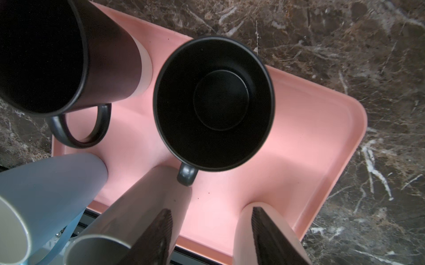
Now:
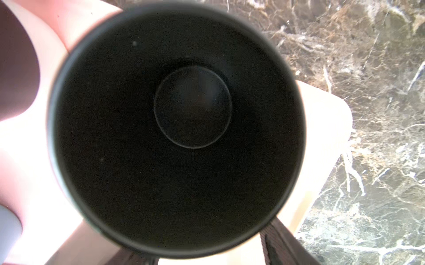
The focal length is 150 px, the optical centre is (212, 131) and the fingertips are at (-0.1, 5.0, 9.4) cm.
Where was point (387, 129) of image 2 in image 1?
[415, 132]
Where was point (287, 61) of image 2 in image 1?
[304, 67]
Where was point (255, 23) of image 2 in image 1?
[277, 39]
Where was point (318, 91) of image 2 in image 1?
[332, 92]
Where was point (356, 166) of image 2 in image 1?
[379, 166]
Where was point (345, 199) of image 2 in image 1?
[369, 201]
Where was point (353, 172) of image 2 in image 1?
[376, 172]
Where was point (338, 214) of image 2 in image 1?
[361, 216]
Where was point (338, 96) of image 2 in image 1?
[354, 97]
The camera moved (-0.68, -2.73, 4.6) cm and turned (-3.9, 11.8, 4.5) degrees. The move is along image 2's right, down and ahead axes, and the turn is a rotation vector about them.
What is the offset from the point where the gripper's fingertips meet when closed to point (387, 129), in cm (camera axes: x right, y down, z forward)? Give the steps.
Match in image 1: (415, 132)
Lens distortion: small
Without the rotation = (415, 132) rotated by (3.9, -11.8, -4.5) degrees = (346, 111)
Shift in x = 346 - 387 = -41 px
Pixels from centre = 346 - 212 = 134 px
Depth = (focal length * move right - pixels from centre * move ahead) / shift = (150 * (-0.68) - 134 * 4.6) / (-41) = (-102 - 616.4) / (-41) = -718.4 / (-41) = 17.5 cm
Right of the camera: about 20.6 cm
Down from the camera: about -0.3 cm
From the fingertips = (right, down, depth) - fingertips = (20.6, -0.3, 17.5) - (-0.1, 5.0, 9.4) = (20.7, -5.3, 8.1) cm
Between the fingers? no
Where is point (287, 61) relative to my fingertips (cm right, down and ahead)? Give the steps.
Match in image 1: (304, 67)
Lens distortion: small
Without the rotation = (304, 67) rotated by (3.9, -11.8, -4.5) degrees = (263, 56)
Shift in x = 263 - 287 = -24 px
Pixels from centre = 263 - 212 = 51 px
Depth = (focal length * move right - pixels from centre * move ahead) / shift = (150 * (-0.68) - 51 * 4.6) / (-24) = (-102 - 234.6) / (-24) = -336.6 / (-24) = 14.0 cm
Right of the camera: about 7.0 cm
Down from the camera: about -6.1 cm
From the fingertips = (right, down, depth) - fingertips = (7.0, -6.1, 14.0) - (-0.1, 5.0, 9.4) = (7.1, -11.1, 4.6) cm
Between the fingers? no
